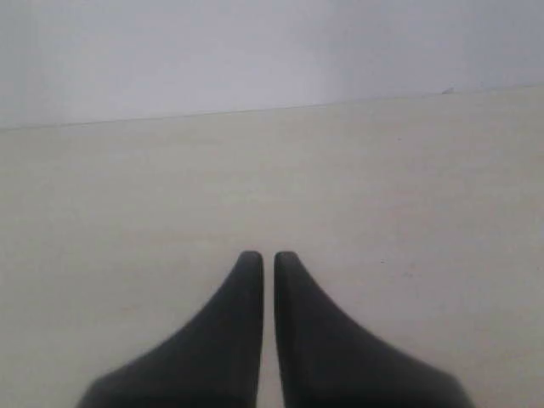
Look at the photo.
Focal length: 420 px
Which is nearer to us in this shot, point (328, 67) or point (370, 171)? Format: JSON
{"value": "point (370, 171)"}

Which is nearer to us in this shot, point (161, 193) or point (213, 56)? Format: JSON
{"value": "point (161, 193)"}

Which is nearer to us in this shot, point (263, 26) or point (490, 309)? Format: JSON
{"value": "point (490, 309)"}

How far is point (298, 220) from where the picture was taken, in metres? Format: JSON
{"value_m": 0.412}

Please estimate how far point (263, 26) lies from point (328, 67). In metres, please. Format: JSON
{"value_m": 0.110}

